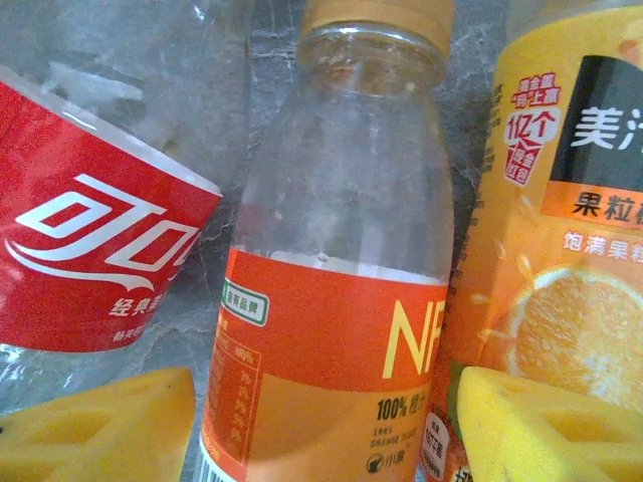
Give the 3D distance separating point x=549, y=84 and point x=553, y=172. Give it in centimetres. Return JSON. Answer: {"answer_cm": 2.1}
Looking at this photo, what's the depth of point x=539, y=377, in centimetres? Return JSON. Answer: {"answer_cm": 8.3}
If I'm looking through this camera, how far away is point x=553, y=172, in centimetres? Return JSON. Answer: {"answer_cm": 8.8}
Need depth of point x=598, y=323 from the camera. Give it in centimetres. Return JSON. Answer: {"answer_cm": 8.1}
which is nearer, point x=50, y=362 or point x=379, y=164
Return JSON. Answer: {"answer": "point x=379, y=164"}
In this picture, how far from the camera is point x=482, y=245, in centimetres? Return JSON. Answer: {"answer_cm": 9.7}
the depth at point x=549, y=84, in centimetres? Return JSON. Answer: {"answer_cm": 9.1}
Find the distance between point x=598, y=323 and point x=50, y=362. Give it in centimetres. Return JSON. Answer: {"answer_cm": 16.4}
